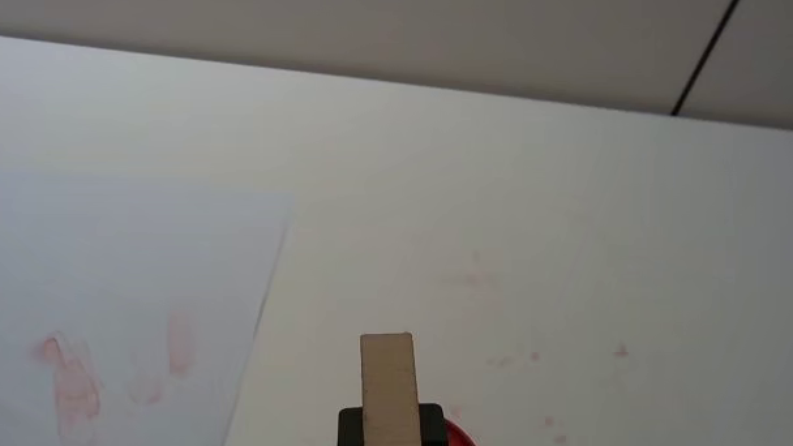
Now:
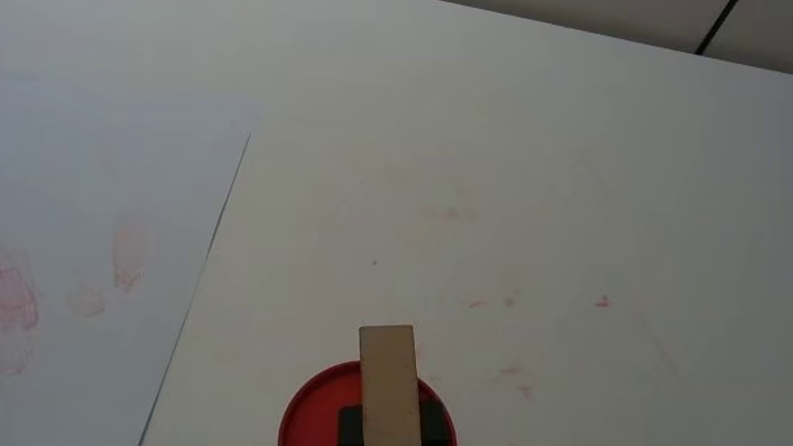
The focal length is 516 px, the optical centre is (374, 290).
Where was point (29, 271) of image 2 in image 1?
[89, 364]
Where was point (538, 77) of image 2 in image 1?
[533, 148]
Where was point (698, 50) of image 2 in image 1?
[673, 111]
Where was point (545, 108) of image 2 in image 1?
[544, 176]
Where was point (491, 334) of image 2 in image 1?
[521, 389]
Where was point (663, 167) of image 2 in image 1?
[658, 220]
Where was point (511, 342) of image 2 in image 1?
[541, 395]
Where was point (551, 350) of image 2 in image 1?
[579, 400]
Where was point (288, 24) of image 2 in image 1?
[303, 120]
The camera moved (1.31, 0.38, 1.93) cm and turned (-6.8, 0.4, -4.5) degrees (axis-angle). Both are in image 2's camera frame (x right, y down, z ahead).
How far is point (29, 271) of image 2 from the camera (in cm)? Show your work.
Same point in image 1: (89, 364)
Lens distortion: small
Without the rotation = (89, 364) rotated by (6.8, -0.4, 4.5) degrees = (84, 280)
Shift in x = 84 - 29 = 55 px
Pixels from centre = 84 - 374 = -290 px
Depth = (focal length * move right - pixels from centre * move ahead) / shift = (516 * 1.31 - (-290) * 1.93) / 55 = (675.96 - (-559.7)) / 55 = 1235.66 / 55 = 22.5 cm
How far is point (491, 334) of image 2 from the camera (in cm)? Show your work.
Same point in image 1: (521, 389)
Lens distortion: small
Without the rotation = (521, 389) rotated by (6.8, -0.4, 4.5) degrees = (509, 337)
Shift in x = 509 - 491 = 18 px
Pixels from centre = 509 - 374 = 135 px
Depth = (focal length * move right - pixels from centre * move ahead) / shift = (516 * 1.31 - 135 * 1.93) / 18 = (675.96 - 260.55) / 18 = 415.41 / 18 = 23.1 cm
